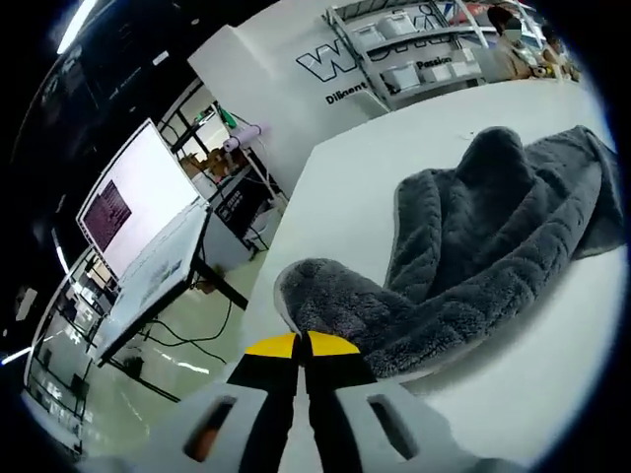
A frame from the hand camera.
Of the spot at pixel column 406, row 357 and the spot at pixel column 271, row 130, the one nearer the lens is the spot at pixel column 406, row 357.
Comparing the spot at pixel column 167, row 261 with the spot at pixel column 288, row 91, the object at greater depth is the spot at pixel column 288, row 91.
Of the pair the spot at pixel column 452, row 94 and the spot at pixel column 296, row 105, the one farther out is the spot at pixel column 296, row 105.
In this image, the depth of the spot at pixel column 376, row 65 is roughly 6.3 feet.
